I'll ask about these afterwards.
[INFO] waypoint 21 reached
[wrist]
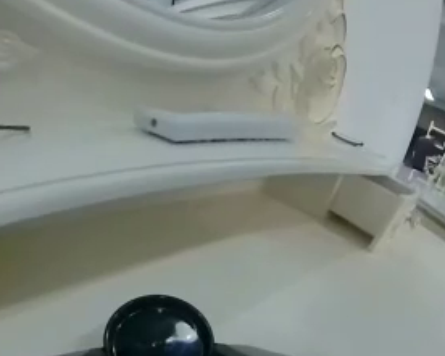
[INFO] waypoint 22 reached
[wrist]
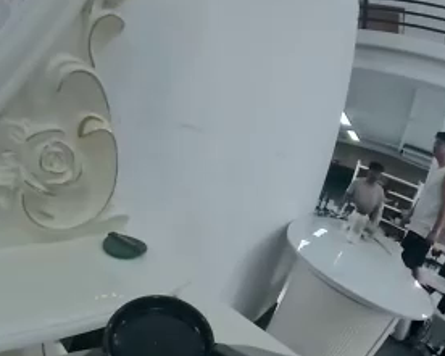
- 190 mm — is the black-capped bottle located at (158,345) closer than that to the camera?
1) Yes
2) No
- 1
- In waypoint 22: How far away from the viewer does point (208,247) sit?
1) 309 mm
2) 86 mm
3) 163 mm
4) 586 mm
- 4
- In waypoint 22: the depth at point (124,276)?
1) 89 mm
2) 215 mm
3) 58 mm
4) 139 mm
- 2
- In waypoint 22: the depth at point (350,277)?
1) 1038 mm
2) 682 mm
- 2
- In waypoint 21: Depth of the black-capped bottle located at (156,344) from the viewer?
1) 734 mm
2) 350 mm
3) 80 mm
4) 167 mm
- 3
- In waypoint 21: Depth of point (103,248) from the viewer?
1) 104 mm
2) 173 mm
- 2
